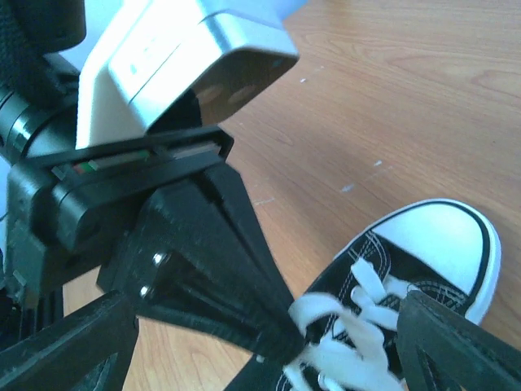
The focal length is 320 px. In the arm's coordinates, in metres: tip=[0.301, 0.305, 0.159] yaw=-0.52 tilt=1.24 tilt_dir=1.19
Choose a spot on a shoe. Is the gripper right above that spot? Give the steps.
Shoe: pixel (436, 248)
Spot straight below the gripper: (296, 341)
Error right in the picture ~ 0.070 m
Error up in the picture ~ 0.069 m
Picture right, in the arm's axes = (cos(yaw), sin(yaw)) = (cos(-0.52), sin(-0.52)) = (0.868, -0.497)
Picture up, in the arm's axes = (-sin(yaw), cos(yaw)) = (0.497, 0.868)
Move = error right * picture right + error up * picture up = 0.070 * (0.868, -0.497) + 0.069 * (0.497, 0.868) = (0.095, 0.025) m
Goal = tip + move = (0.301, 0.305) + (0.095, 0.025) = (0.396, 0.330) m
Distance to move = sqrt(0.095**2 + 0.025**2) = 0.098 m
Lined up (within 0.02 m)? 0.098 >= 0.02, so no
